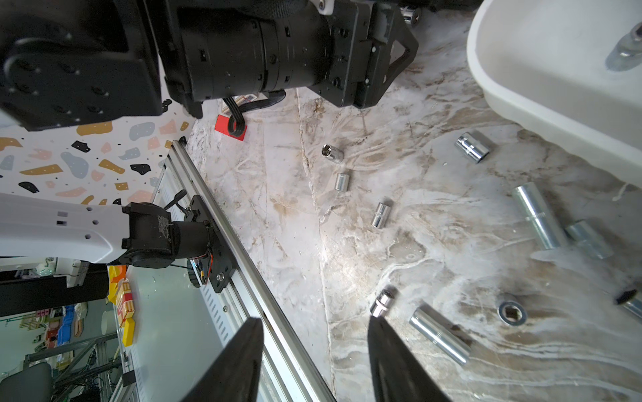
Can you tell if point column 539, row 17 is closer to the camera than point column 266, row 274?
yep
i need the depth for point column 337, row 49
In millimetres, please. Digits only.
171
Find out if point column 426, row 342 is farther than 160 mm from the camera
yep
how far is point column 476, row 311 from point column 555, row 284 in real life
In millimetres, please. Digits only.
57
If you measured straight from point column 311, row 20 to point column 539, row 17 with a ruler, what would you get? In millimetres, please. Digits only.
192
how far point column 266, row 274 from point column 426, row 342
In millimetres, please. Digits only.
227
